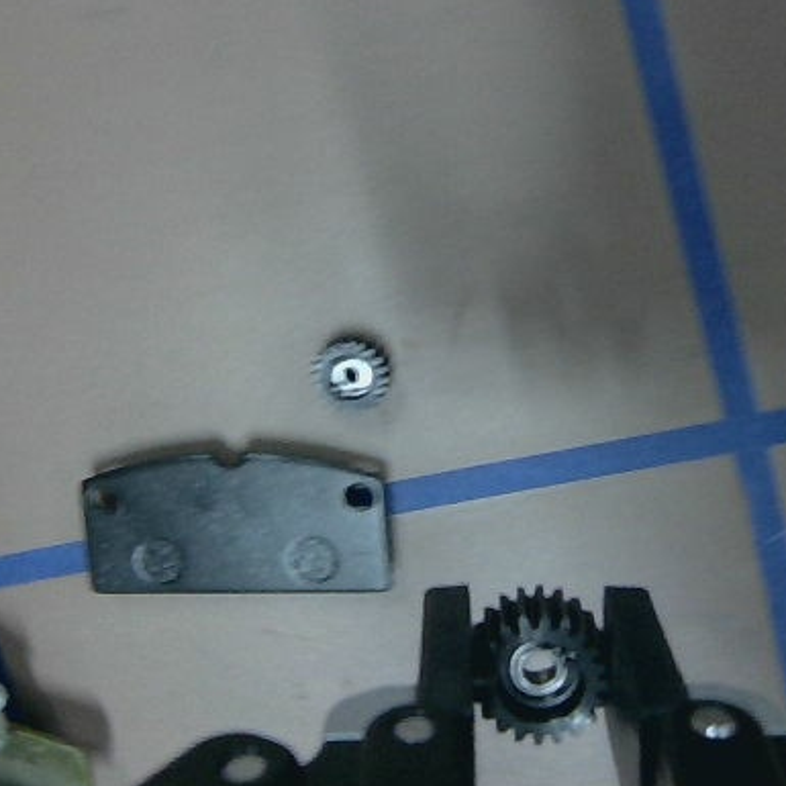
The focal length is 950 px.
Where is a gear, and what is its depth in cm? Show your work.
Location: (531, 629)
Edge pixels: (531, 594), (547, 736)
Size in pixels = √((547 - 531)² + (736 - 594)²) = 143 px
True size ≈ 2.2 cm
Distance = focal length · true size / size in pixels = 950 · 2.2 / 143 = 14.6 cm
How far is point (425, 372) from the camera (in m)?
0.274
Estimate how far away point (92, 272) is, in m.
0.277
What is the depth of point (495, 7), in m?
0.258
